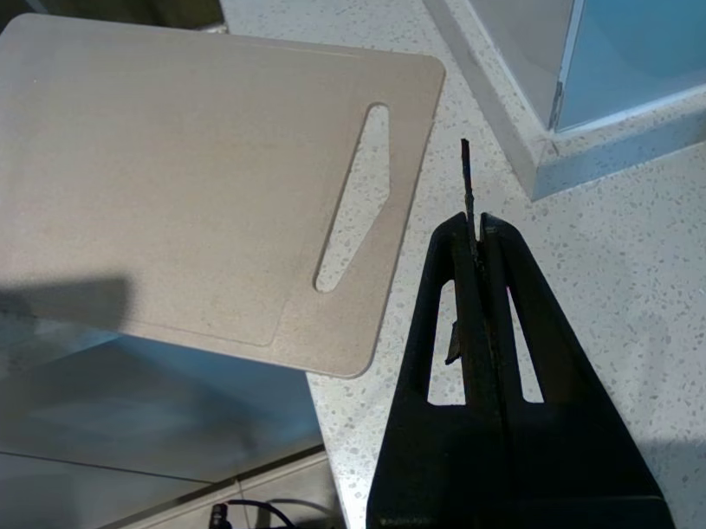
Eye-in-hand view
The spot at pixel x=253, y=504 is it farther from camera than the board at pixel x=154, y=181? yes
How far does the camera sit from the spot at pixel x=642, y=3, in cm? about 23.3 cm
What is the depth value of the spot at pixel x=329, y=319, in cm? about 34.3 cm
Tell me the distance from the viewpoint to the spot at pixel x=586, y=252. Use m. about 0.336 m
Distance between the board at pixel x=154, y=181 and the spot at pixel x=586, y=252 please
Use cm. about 29.8 cm
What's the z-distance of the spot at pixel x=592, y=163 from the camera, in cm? about 33.3 cm
